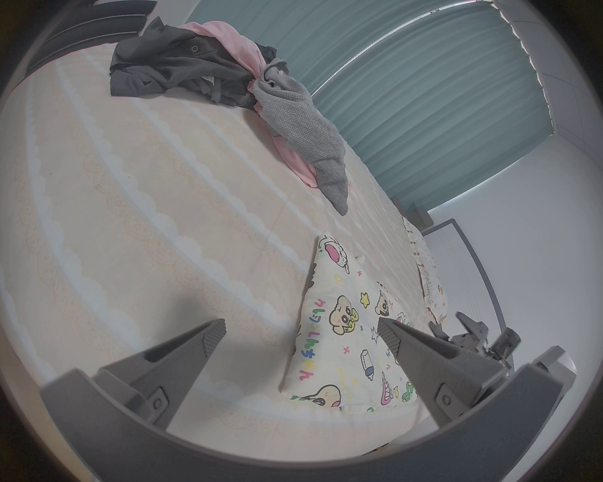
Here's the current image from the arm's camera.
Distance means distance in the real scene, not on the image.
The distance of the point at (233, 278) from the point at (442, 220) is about 189 cm.
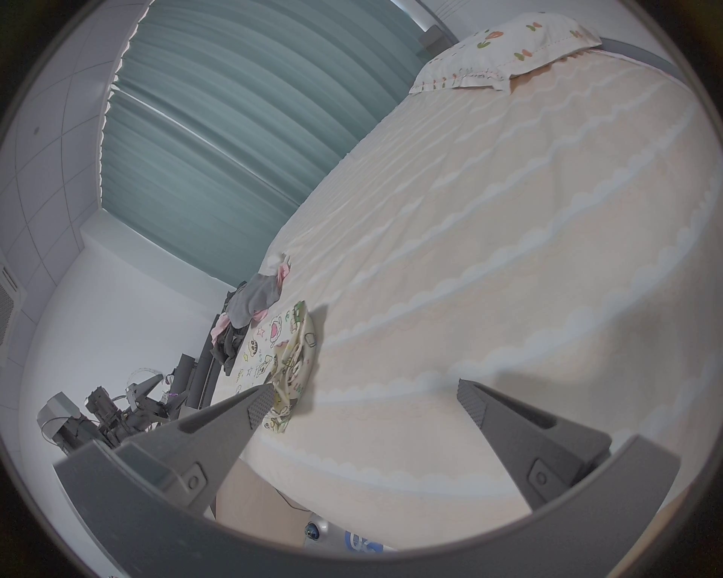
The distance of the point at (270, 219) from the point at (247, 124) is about 86 cm.
